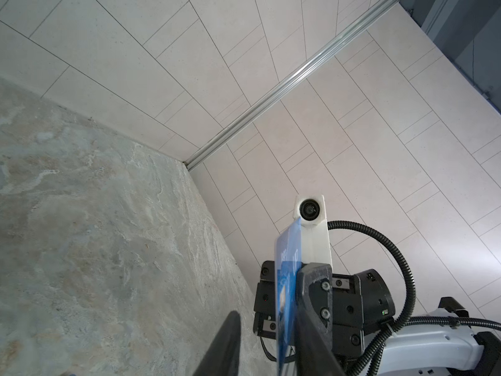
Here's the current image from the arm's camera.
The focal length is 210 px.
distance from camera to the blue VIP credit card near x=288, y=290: 11.7 centimeters.
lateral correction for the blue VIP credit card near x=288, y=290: Right 1.3 centimeters.
